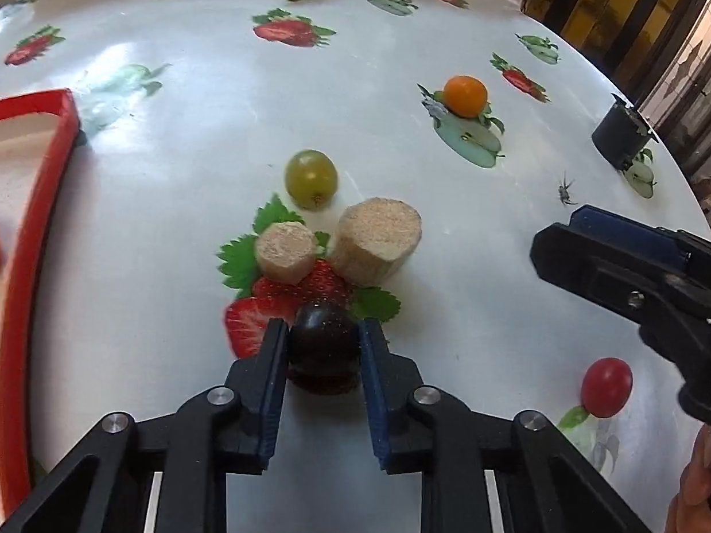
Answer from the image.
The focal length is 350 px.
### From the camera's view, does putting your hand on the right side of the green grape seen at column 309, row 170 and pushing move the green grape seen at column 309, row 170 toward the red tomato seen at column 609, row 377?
No

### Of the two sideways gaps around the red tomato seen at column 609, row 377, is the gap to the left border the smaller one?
No

